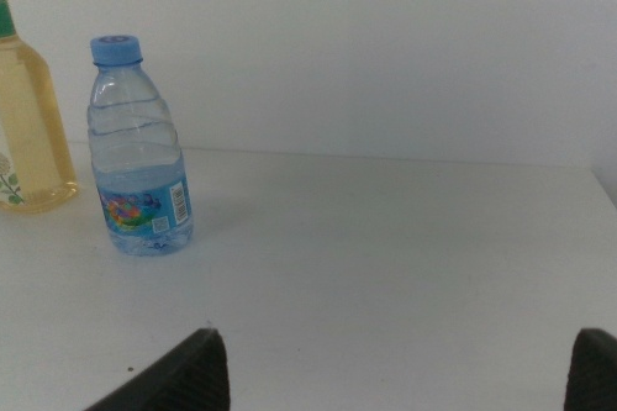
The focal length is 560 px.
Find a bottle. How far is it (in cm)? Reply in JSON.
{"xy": [135, 147], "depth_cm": 40.3}
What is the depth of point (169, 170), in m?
0.42
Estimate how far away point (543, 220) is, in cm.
52.1
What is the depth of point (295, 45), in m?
0.57
